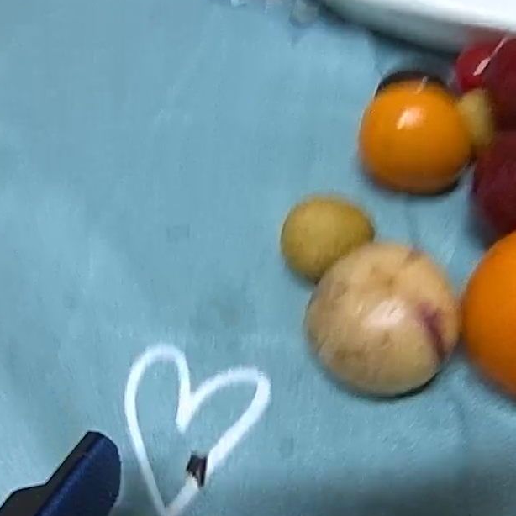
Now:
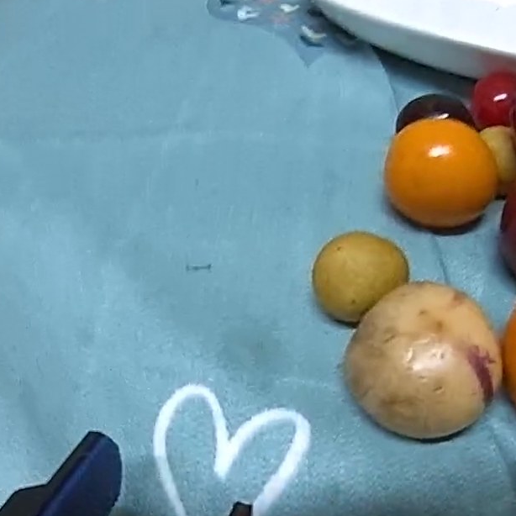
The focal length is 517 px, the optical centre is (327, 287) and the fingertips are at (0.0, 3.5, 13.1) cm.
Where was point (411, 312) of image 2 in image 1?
[364, 268]
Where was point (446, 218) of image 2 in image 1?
[420, 183]
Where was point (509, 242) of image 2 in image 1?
[478, 205]
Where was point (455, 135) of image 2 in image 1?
[427, 103]
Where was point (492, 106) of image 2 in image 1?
[472, 77]
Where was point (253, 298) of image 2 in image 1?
[226, 262]
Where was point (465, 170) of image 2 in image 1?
[435, 135]
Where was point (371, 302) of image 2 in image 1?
[331, 261]
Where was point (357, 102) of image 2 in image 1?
[341, 76]
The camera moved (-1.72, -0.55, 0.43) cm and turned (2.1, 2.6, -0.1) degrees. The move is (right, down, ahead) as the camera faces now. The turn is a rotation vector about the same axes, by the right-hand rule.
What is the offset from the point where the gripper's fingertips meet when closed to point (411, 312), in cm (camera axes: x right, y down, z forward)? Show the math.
In image 1: (364, 268)
Lens distortion: small
With the camera's turn undone = (364, 268) rotated by (-2.1, -2.6, 0.1) degrees = (340, 287)
Shift in x = 340 - 411 = -71 px
Pixels from centre = 340 - 327 = 13 px
Depth = (focal length * move right - pixels from centre * move ahead) / shift = (517 * (-1.72) - 13 * 0.43) / (-71) = (-889.24 - 5.59) / (-71) = -894.83 / (-71) = 12.6 cm
Right of the camera = (x - centre x) * depth / focal length = (411 - 327) * 12.6 / 517 = 2.0 cm
Down from the camera = (y - centre y) * depth / focal length = (312 - 287) * 12.6 / 517 = 0.6 cm
Offset = (right, down, depth) - fingertips = (2.0, 0.6, 12.6) - (0.0, 3.5, 13.1) = (2.0, -2.9, -0.5) cm
Would closing now pinch that exact spot? no
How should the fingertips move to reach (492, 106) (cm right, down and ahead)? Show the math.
In image 1: (472, 77)
Lens distortion: noticeable, but triangulation still works here
With the camera's turn undone = (472, 77) rotated by (-2.1, -2.6, 0.1) degrees = (446, 101)
Shift in x = 446 - 492 = -46 px
Pixels from centre = 446 - 327 = 119 px
Depth = (focal length * move right - pixels from centre * move ahead) / shift = (517 * (-1.72) - 119 * 0.43) / (-46) = (-889.24 - 51.17) / (-46) = -940.41 / (-46) = 20.4 cm
Right of the camera ~ 7.0 cm
Down from the camera ~ -7.7 cm
Offset = (right, down, depth) - fingertips = (7.0, -7.7, 20.4) - (0.0, 3.5, 13.1) = (7.0, -11.2, 7.3) cm
Would closing now pinch that exact spot? no
